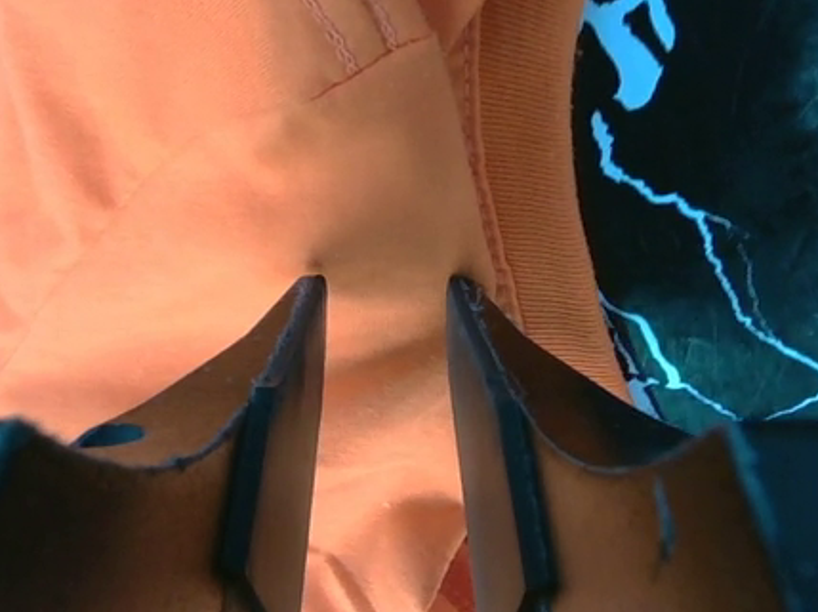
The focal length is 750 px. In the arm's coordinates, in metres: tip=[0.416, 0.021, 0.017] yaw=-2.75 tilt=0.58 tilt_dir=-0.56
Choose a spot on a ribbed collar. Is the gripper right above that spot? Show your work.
Ribbed collar: at (510, 96)
Where the gripper would land: (383, 295)
Offset right in the picture ≈ 0.022 m
Offset up in the picture ≈ 0.044 m
Picture right, in the arm's axes = (cos(yaw), sin(yaw)) = (cos(-2.75), sin(-2.75)) = (-0.924, -0.382)
Picture up, in the arm's axes = (-sin(yaw), cos(yaw)) = (0.382, -0.924)
Move = offset right × picture right + offset up × picture up = 0.022 × (-0.924, -0.382) + 0.044 × (0.382, -0.924) = (-0.004, -0.049) m
Target = tip + move = (0.416, 0.021) + (-0.004, -0.049) = (0.412, -0.028) m
Length of the move = √((-0.004)² + (-0.049)²) = 0.049 m
Lined up (within 0.02 m)? 0.049 ≥ 0.02, so no
